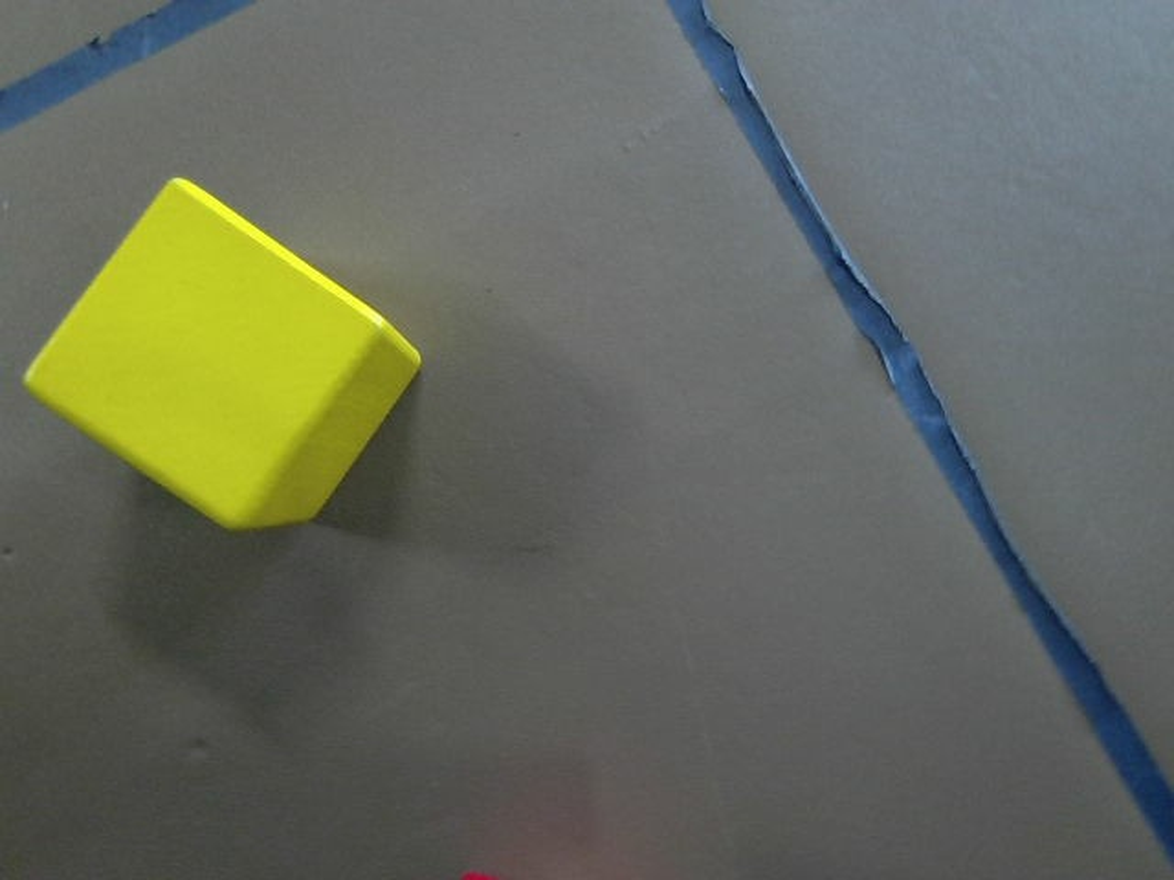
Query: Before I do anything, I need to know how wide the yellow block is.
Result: 6.2 cm
